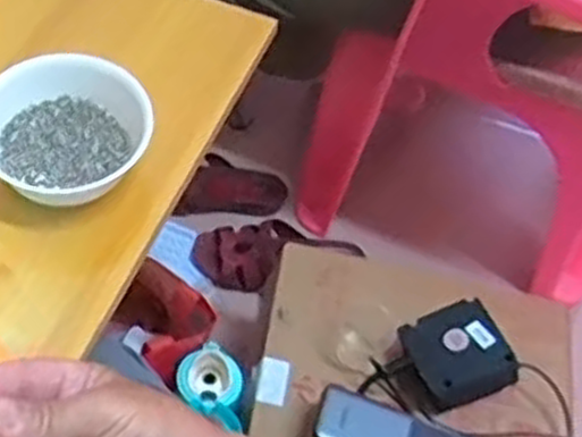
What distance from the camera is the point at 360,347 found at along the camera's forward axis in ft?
2.636

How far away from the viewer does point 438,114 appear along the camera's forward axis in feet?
3.942

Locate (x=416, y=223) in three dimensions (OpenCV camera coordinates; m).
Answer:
(0.187, 0.006, 1.376)

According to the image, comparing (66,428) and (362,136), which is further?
(362,136)

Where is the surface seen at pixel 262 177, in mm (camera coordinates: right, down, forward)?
(-40, -55, 1164)

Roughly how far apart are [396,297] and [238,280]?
0.960ft

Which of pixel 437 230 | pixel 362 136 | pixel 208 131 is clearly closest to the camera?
pixel 208 131

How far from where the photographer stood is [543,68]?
3.003 ft

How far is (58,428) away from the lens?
1.270 feet

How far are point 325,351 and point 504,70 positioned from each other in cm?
34.5

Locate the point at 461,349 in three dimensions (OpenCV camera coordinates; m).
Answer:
(0.141, 0.112, 0.779)

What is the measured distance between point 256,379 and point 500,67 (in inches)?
16.03

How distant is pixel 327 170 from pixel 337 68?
168 millimetres

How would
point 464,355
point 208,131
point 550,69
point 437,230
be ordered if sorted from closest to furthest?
1. point 208,131
2. point 464,355
3. point 550,69
4. point 437,230

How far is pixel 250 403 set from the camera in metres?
0.797

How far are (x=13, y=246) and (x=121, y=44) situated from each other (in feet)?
0.672

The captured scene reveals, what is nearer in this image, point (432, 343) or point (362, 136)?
point (432, 343)

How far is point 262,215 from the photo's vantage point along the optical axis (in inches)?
45.88

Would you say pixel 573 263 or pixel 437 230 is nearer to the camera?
pixel 573 263

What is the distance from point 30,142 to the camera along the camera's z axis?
21.83 inches

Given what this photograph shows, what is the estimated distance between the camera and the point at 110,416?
39.3 centimetres

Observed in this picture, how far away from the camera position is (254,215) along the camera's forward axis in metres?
1.155

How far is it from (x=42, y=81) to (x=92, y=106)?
0.127 feet
